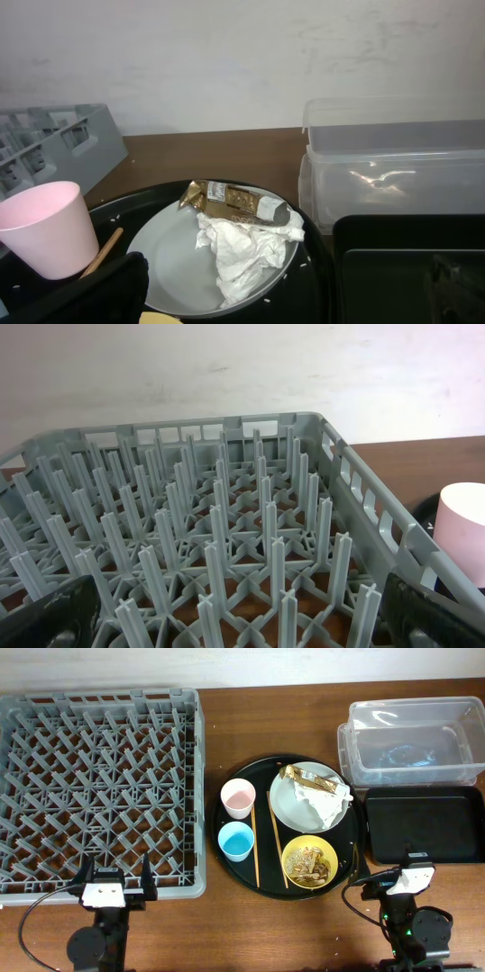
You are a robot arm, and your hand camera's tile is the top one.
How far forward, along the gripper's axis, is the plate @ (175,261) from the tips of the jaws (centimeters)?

About 17.1 centimeters along the axis.

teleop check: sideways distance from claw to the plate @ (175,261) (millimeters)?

From here, 121 millimeters to the left.

